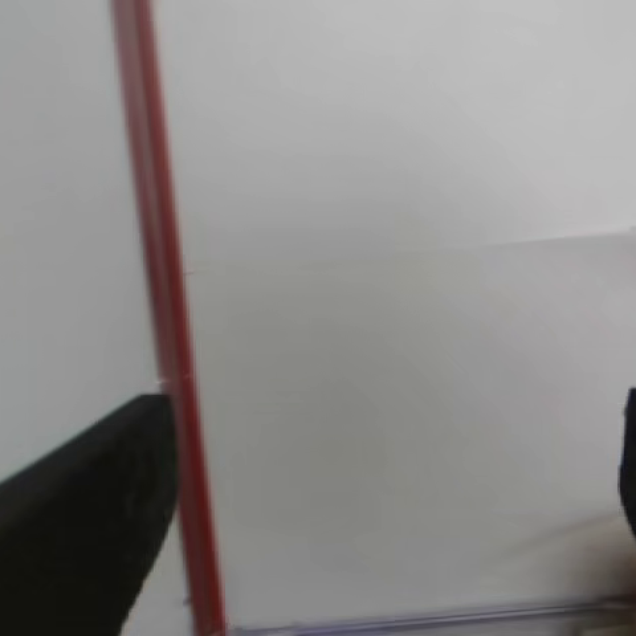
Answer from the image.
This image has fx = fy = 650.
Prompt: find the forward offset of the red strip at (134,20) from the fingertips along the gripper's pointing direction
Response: 0.096 m.

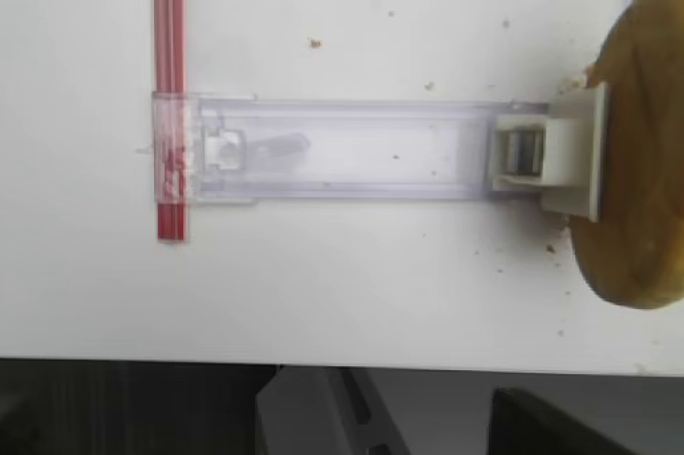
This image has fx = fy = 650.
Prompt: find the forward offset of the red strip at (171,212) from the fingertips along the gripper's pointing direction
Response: 0.132 m.

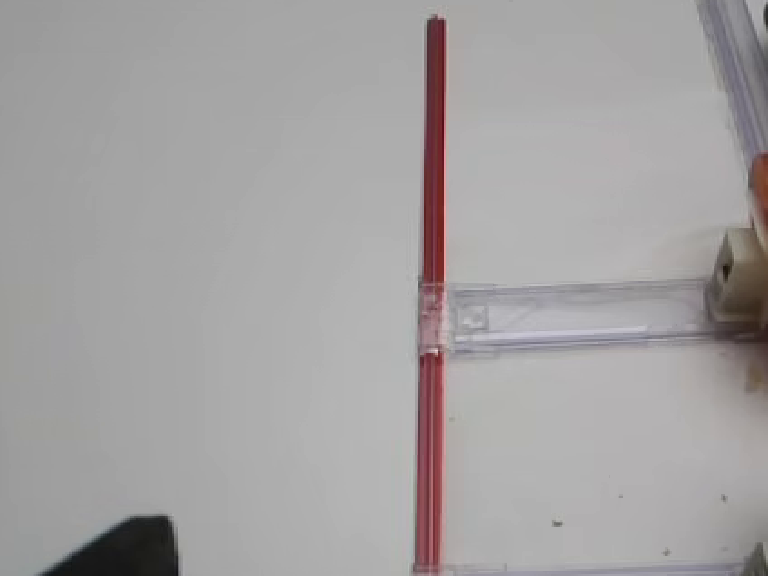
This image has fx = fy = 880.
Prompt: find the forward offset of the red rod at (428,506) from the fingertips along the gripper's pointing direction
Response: 0.209 m.

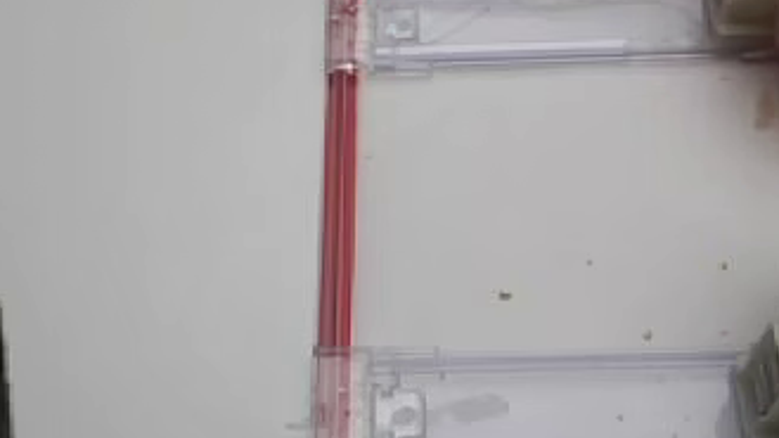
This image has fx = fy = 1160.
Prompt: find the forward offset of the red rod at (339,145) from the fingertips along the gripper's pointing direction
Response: 0.246 m.

